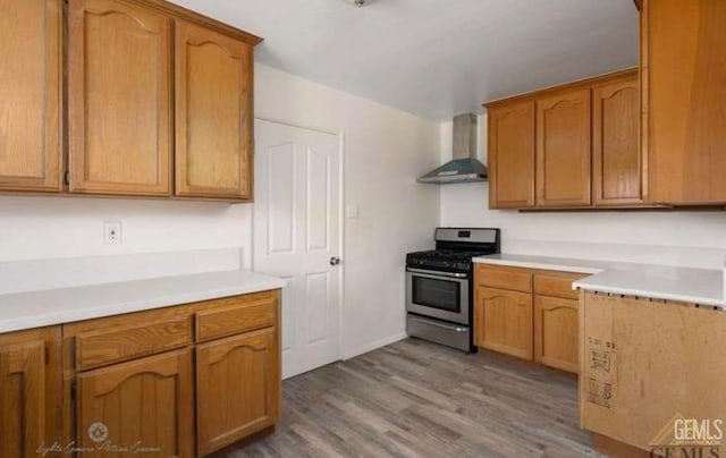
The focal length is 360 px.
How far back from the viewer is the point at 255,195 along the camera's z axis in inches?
99.0

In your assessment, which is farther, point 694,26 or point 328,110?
point 328,110

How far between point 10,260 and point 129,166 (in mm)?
681

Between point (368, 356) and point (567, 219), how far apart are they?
217 centimetres

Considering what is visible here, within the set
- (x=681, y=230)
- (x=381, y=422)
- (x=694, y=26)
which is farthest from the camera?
(x=681, y=230)

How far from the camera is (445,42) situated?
2.19m

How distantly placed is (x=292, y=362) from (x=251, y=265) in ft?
2.78

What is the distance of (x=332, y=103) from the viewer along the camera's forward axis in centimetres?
300

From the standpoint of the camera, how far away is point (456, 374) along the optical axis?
286cm

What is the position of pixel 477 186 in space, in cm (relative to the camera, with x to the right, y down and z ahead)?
(121, -45, 380)

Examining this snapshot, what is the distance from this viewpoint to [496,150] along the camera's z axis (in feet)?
10.8

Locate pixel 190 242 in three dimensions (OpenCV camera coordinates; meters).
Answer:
(-1.05, 0.08, 2.19)

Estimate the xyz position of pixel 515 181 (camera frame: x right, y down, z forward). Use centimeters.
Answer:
(135, -42, 318)

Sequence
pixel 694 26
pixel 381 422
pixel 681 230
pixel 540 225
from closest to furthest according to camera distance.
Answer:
pixel 694 26 → pixel 381 422 → pixel 681 230 → pixel 540 225

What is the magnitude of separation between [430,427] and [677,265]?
2.20 metres

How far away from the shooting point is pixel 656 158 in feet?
5.47

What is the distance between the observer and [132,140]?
5.63 feet

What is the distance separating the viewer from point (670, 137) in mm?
1629

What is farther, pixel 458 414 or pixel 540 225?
pixel 540 225

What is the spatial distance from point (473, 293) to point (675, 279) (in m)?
1.47

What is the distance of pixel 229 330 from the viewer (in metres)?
1.79

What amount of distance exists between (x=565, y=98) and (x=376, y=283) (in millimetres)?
2236

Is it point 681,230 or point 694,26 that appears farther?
point 681,230
